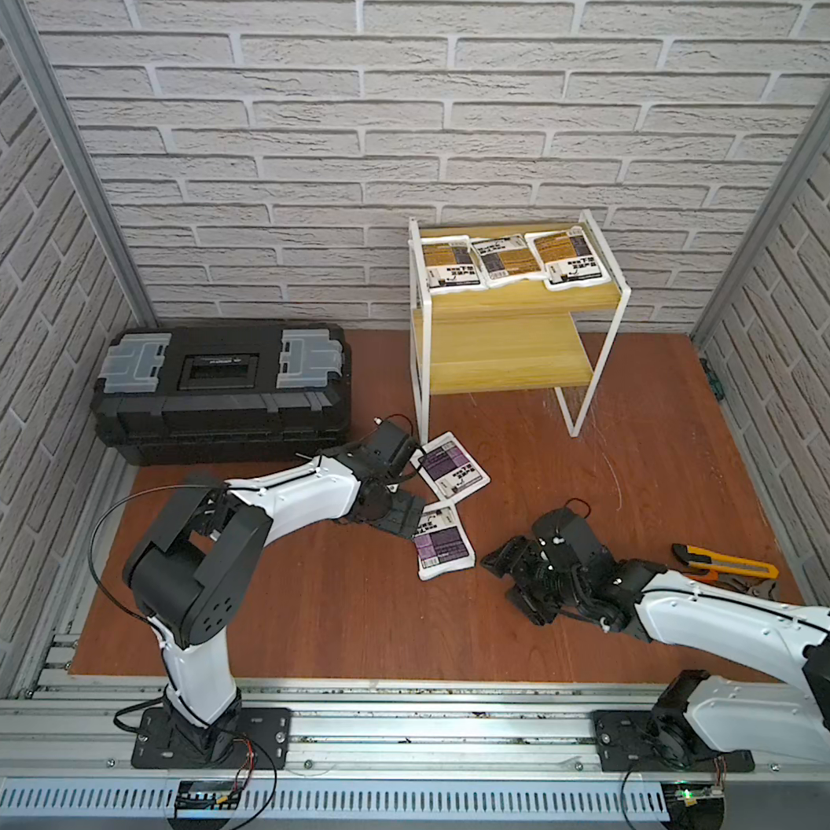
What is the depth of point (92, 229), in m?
1.024
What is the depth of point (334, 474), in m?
0.655
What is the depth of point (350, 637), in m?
0.847
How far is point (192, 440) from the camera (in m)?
0.930
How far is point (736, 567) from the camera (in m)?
0.914
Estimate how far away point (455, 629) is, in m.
0.852
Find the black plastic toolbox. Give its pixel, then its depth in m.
(163, 393), 0.904 m
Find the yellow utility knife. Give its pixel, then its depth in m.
(689, 555), 0.907 m
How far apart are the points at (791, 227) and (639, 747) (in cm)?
87.1
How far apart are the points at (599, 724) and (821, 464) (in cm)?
54.1
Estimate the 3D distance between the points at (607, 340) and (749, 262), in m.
0.436
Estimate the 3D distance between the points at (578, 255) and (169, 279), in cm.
79.9
